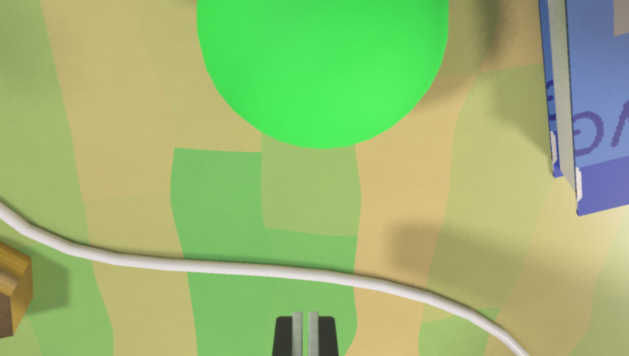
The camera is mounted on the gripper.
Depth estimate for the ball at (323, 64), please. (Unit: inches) 2.9
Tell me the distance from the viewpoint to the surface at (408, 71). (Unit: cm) 7.9
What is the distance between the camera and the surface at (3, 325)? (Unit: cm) 14.1
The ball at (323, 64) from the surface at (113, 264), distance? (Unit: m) 0.096
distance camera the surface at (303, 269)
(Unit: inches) 5.9
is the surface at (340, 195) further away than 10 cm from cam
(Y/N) Y
